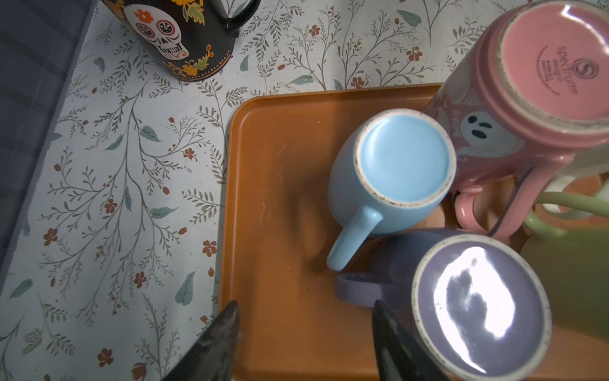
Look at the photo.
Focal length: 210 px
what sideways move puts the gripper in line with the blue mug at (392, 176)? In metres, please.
0.051 m to the right
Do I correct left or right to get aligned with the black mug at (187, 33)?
left
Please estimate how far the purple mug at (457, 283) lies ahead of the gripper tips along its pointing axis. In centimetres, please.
2.7 cm
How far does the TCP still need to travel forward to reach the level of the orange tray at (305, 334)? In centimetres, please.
6.3 cm
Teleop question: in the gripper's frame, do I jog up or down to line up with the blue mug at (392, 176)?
up
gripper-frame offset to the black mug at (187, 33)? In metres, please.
0.117 m to the left, 0.124 m up and 0.201 m forward
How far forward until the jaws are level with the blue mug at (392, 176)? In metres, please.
0.051 m
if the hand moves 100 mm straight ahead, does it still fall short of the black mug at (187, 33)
yes
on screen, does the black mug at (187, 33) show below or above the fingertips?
above
